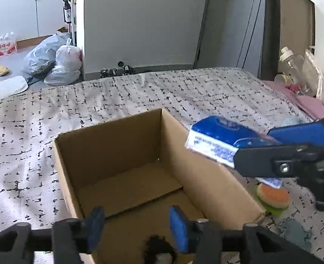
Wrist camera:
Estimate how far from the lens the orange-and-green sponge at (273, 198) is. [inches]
About 12.1 in.
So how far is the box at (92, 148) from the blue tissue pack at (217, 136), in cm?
Close to 19.7 cm.
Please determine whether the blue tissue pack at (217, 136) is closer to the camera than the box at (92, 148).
Yep.
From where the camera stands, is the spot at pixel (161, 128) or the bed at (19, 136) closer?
Pretty sure it's the spot at pixel (161, 128).
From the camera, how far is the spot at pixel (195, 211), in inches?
Approximately 11.9 in.
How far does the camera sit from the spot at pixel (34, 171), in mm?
Approximately 331 mm.
